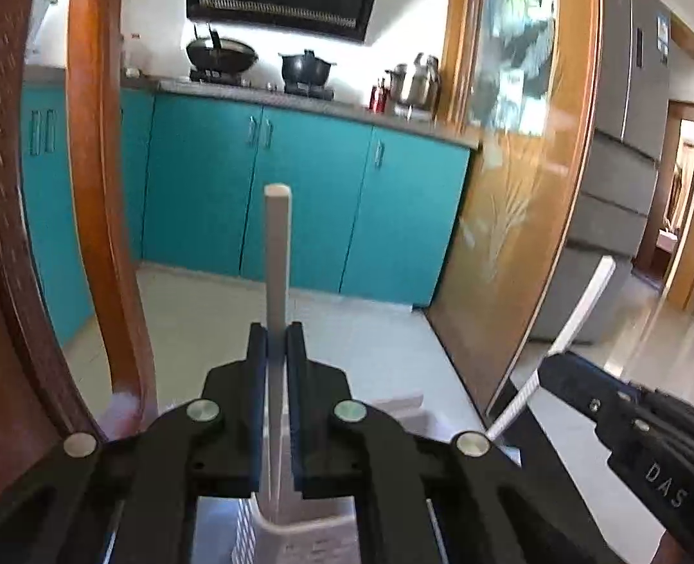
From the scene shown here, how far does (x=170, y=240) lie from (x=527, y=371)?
1563mm

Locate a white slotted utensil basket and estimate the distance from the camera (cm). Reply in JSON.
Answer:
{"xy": [297, 556], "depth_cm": 20.2}

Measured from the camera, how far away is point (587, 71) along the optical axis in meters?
0.804

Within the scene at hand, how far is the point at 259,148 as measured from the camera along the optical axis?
137.6 cm

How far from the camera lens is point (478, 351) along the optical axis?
1.297 m

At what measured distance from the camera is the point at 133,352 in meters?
0.279

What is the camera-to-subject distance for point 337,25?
5.168ft

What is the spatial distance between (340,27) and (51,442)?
192.4 centimetres

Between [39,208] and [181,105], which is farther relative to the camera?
[181,105]

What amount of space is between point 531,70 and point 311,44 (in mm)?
1078

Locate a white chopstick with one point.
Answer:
(275,260)

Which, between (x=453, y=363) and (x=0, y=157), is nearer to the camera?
(x=0, y=157)

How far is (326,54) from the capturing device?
5.527 feet

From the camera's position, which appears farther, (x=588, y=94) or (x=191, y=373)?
(x=191, y=373)

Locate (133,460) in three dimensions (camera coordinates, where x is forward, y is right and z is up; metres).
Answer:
(0.069, -0.043, -0.039)

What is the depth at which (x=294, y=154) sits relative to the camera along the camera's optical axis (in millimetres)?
1401

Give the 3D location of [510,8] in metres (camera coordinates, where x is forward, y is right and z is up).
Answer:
(1.183, 0.707, 1.020)

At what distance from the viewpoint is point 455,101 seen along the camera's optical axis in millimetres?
1719

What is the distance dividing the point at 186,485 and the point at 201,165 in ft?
4.871
